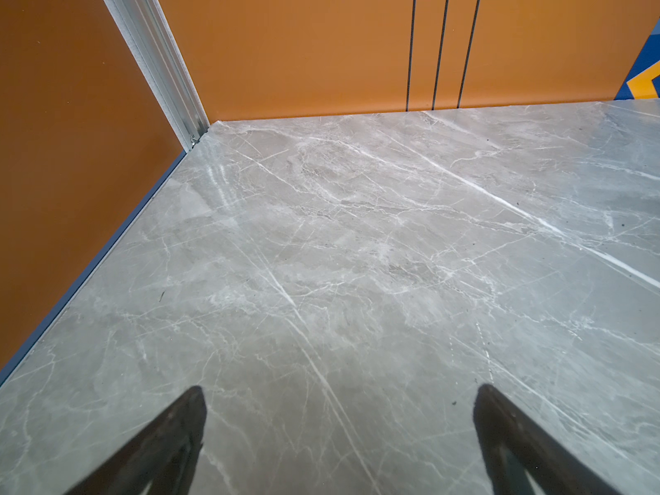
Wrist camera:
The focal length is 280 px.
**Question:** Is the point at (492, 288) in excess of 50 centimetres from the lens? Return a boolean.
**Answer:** false

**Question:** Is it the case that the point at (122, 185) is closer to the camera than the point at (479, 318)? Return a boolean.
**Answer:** false

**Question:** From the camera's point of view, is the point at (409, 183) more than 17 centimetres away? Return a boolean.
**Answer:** true

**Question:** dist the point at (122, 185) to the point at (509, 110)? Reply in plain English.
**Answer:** Going straight from the point at (122, 185) to the point at (509, 110) covers 50.0 centimetres.

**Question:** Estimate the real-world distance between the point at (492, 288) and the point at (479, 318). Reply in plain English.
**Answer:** Measured in 3D, the distance from the point at (492, 288) to the point at (479, 318) is 2.7 centimetres.

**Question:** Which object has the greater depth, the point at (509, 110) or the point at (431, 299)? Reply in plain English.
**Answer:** For the point at (509, 110) versus the point at (431, 299), the deeper object is the point at (509, 110).

